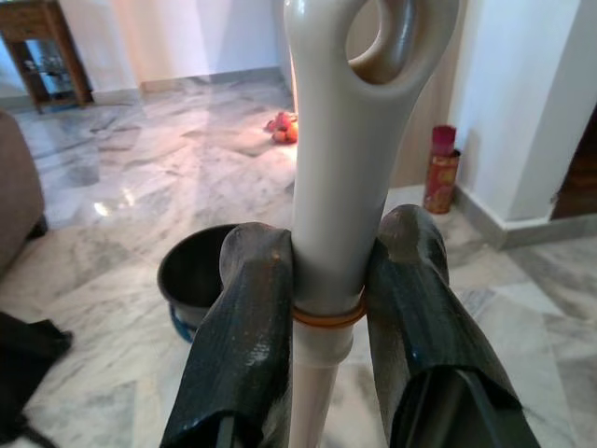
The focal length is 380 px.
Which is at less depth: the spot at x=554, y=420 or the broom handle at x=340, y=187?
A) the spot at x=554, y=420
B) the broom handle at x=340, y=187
B)
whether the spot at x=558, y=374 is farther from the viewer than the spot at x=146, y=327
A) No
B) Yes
A)
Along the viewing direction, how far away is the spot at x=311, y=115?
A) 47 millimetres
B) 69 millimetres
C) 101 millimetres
B)
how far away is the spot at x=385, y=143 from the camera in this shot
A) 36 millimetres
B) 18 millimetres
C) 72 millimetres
C)
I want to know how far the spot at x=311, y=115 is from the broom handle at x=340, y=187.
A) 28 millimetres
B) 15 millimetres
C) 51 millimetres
B)
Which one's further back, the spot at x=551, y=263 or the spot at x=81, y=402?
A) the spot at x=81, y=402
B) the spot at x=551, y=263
B)
